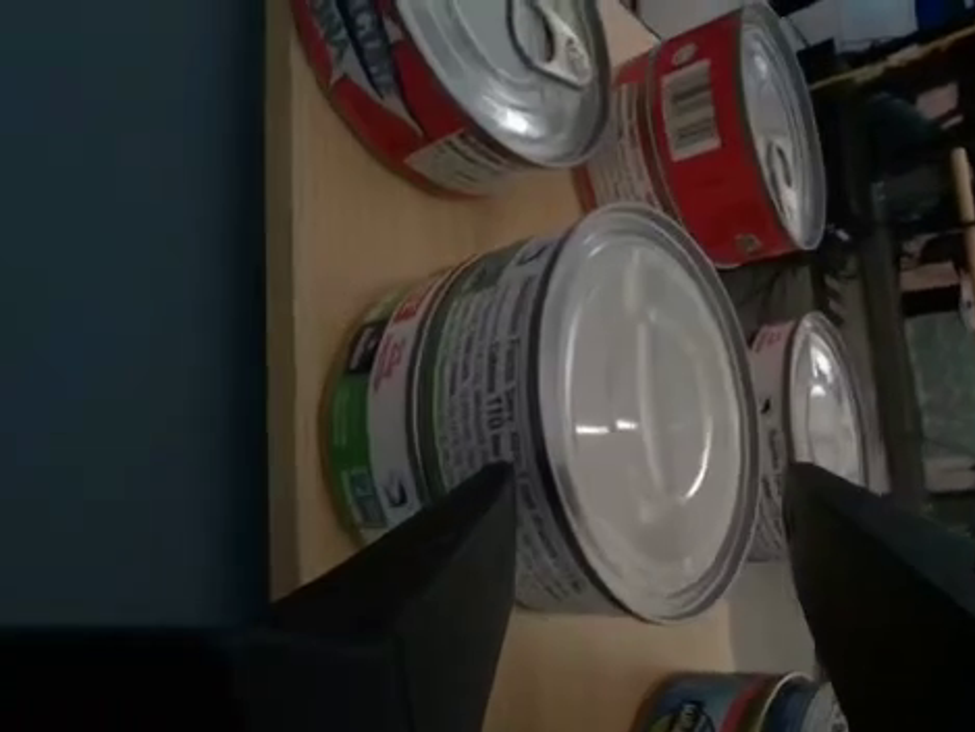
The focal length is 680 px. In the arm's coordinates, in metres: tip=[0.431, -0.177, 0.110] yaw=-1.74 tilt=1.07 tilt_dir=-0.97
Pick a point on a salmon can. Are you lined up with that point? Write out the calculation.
Salmon can: pixel (464, 82)
Spot straight below the gripper: (598, 499)
Error right in the image: about -0.011 m
Error up in the image: about 0.094 m
Image right, in the arm's axes = (cos(yaw), sin(yaw)) = (cos(-1.74), sin(-1.74)) = (-0.168, -0.986)
Image up, in the arm's axes = (-sin(yaw), cos(yaw)) = (0.986, -0.168)
Move = error right * image right + error up * image up = -0.011 * (-0.168, -0.986) + 0.094 * (0.986, -0.168) = (0.095, -0.005) m
Target = tip + move = (0.431, -0.177) + (0.095, -0.005) = (0.526, -0.182) m
Distance to move = sqrt(0.095^2 + (-0.005)^2) = 0.095 m
Lined up (within 0.02 m)? 0.095 >= 0.02, so no
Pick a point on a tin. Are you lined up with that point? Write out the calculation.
Tin: pixel (805, 381)
Spot straight below the gripper: (598, 499)
Error right in the image: about 0.111 m
Error up in the image: about 0.047 m
Image right, in the arm's axes = (cos(yaw), sin(yaw)) = (cos(-1.74), sin(-1.74)) = (-0.168, -0.986)
Image up, in the arm's axes = (-sin(yaw), cos(yaw)) = (0.986, -0.168)
Move = error right * image right + error up * image up = 0.111 * (-0.168, -0.986) + 0.047 * (0.986, -0.168) = (0.028, -0.117) m
Target = tip + move = (0.431, -0.177) + (0.028, -0.117) = (0.459, -0.294) m
Distance to move = sqrt(0.028^2 + (-0.117)^2) = 0.120 m
Lined up (within 0.02 m)? 0.120 >= 0.02, so no
